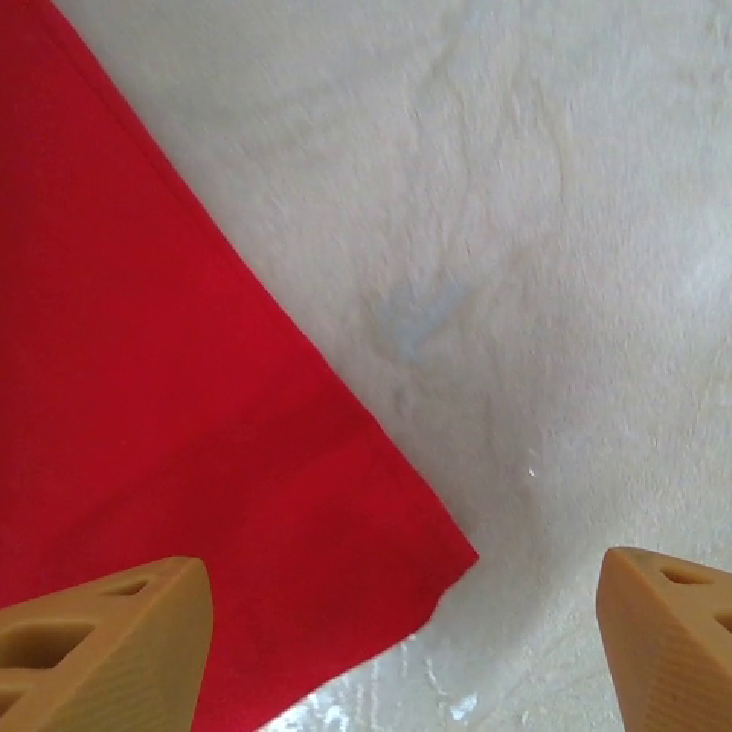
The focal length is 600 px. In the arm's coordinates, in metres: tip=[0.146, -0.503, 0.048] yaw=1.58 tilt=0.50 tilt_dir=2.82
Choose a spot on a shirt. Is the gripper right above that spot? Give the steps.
Shirt: at (96, 382)
Going straight down, the gripper lands at: (377, 535)
Error right in the image ≈ -0.053 m
Error up in the image ≈ 0.030 m
Image right, in the arm's axes = (cos(yaw), sin(yaw)) = (cos(1.58), sin(1.58)) = (-0.009, 1.000)
Image up, in the arm's axes = (-sin(yaw), cos(yaw)) = (-1.000, -0.009)
Move = error right × image right + error up × image up = -0.053 × (-0.009, 1.000) + 0.030 × (-1.000, -0.009) = (-0.030, -0.053) m
Goal = tip + move = (0.146, -0.503) + (-0.030, -0.053) = (0.116, -0.556) m
Distance to move = √((-0.030)² + (-0.053)²) = 0.061 m
Lined up (within 0.02 m)? 0.061 ≥ 0.02, so no
